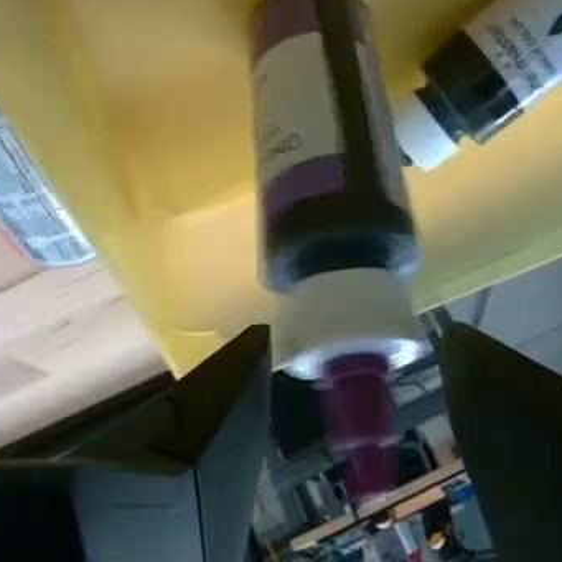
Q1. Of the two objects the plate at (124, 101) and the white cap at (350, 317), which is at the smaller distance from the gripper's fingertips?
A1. The white cap

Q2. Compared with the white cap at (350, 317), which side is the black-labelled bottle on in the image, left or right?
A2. Right

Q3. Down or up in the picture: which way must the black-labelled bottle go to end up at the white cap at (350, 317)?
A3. Down

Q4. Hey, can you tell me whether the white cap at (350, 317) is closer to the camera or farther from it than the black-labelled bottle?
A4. Closer

